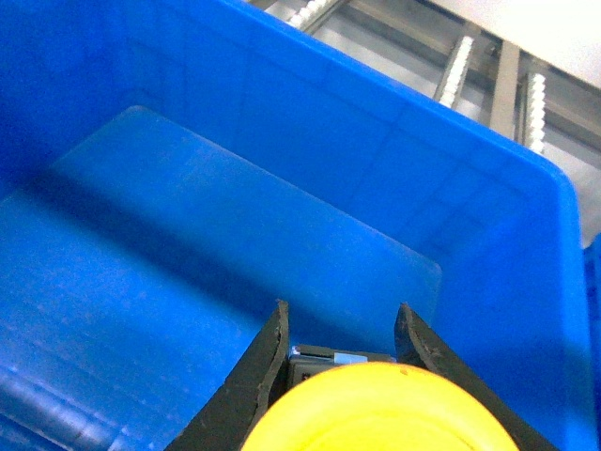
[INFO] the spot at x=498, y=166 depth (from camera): 11.8 inches
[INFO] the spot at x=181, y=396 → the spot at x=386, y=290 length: 8.2 inches
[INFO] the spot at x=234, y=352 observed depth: 12.4 inches
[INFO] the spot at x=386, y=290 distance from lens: 14.9 inches
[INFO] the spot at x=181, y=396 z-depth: 11.3 inches
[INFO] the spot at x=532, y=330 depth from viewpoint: 9.4 inches
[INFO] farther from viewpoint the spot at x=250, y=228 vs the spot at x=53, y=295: the spot at x=250, y=228
